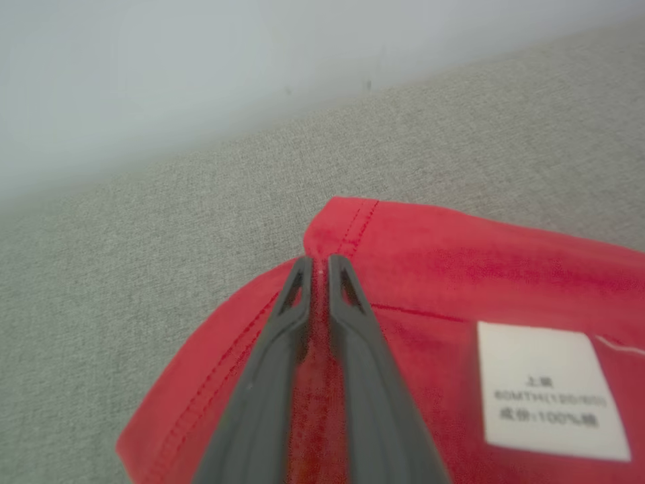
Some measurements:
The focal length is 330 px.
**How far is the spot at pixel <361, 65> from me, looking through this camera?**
363 mm

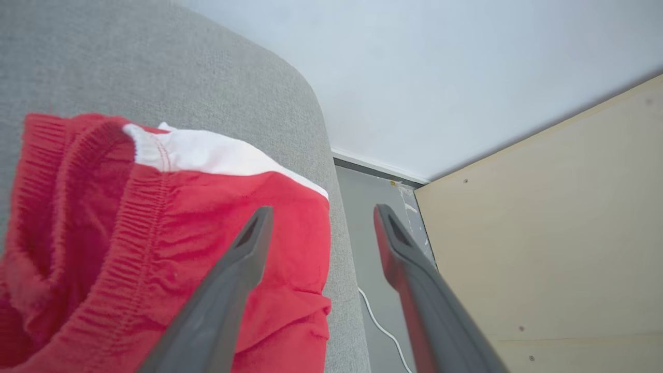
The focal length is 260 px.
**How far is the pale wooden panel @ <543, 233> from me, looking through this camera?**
648 mm

